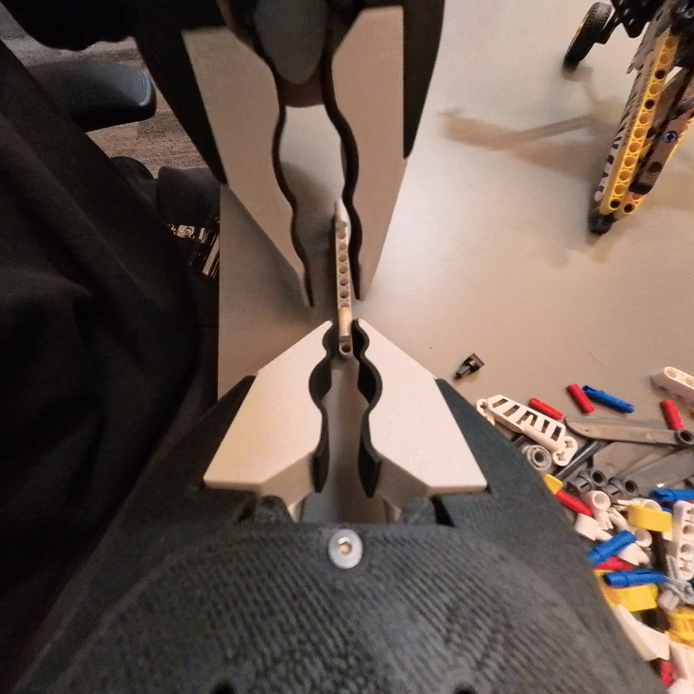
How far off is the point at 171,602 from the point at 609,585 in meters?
0.169

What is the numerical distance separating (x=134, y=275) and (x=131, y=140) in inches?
58.26

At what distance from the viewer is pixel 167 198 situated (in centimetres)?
29.4

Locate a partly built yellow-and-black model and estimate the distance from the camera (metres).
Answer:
(646, 123), 0.169 metres

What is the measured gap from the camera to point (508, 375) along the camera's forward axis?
15.8cm

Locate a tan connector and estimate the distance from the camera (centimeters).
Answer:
[344, 326], 15.2 centimeters

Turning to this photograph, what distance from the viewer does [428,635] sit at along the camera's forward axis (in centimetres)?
4.1

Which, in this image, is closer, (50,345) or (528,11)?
(50,345)

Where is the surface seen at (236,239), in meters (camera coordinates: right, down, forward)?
(-0.071, -0.069, 0.186)

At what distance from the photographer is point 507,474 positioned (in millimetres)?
66

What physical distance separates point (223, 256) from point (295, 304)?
0.189ft

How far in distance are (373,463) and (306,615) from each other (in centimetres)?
3.3

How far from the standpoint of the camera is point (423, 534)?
2.04 inches

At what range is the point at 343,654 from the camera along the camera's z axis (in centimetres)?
3.9

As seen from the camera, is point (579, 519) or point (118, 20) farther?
point (118, 20)

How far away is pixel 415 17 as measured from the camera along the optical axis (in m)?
0.093

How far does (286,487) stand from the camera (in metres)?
0.067

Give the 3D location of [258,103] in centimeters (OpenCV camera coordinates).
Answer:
(-3.0, -8.2, 9.8)

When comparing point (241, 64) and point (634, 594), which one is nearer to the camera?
point (241, 64)
